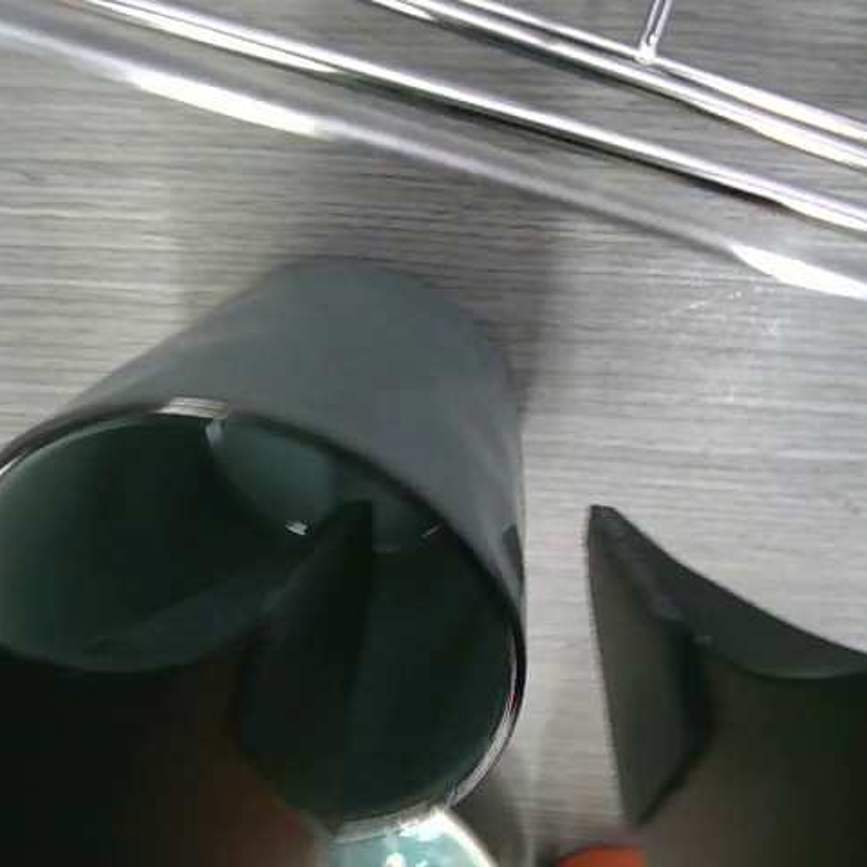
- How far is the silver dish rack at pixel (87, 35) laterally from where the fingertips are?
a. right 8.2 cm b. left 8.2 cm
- b.
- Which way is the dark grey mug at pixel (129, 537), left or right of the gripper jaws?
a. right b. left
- b.
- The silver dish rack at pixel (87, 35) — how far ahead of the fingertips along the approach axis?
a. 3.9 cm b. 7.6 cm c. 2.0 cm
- b.
